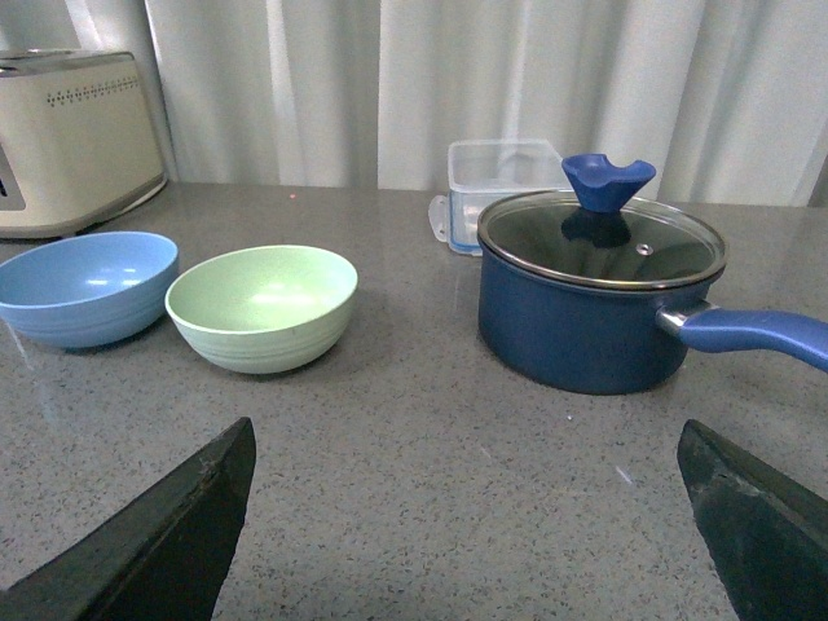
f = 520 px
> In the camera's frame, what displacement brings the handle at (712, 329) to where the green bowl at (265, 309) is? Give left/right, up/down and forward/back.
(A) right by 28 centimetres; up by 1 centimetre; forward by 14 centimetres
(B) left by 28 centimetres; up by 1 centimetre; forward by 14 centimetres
(B)
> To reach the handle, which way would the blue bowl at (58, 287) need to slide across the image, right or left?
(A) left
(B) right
(B)
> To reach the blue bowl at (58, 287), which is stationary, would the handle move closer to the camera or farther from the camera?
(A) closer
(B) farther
(B)
